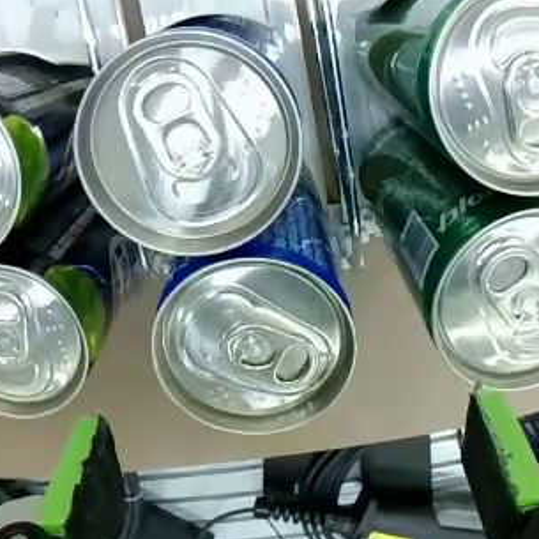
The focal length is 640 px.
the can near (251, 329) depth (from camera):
15.5 centimetres
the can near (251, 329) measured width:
4.9 centimetres
